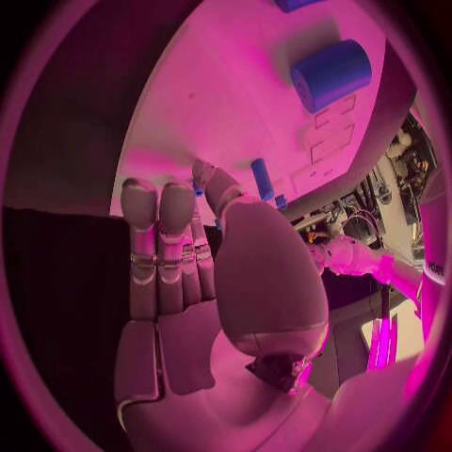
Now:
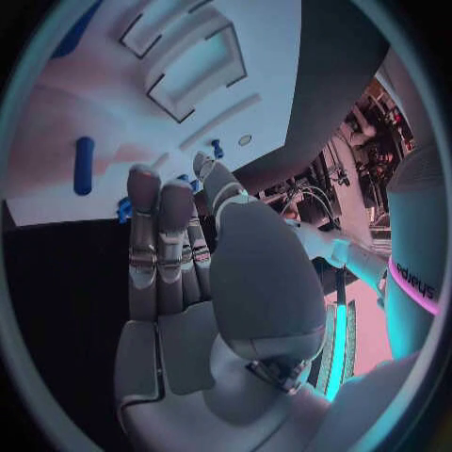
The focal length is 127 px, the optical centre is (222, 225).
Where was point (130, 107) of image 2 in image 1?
[286, 145]
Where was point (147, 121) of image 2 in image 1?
[287, 156]
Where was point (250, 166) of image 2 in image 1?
[318, 190]
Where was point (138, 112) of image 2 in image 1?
[288, 150]
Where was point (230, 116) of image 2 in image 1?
[326, 158]
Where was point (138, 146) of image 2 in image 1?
[272, 171]
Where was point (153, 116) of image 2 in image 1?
[293, 154]
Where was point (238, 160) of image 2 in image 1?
[315, 186]
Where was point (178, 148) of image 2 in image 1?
[290, 176]
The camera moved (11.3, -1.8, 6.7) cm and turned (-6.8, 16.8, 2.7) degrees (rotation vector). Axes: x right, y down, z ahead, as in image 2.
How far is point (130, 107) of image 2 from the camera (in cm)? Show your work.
Same point in image 1: (286, 145)
Lens distortion: too large to triangulate
Estimated depth ~ 7.3 cm
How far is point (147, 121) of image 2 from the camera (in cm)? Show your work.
Same point in image 1: (287, 156)
Lens distortion: too large to triangulate
Estimated depth ~ 9.5 cm
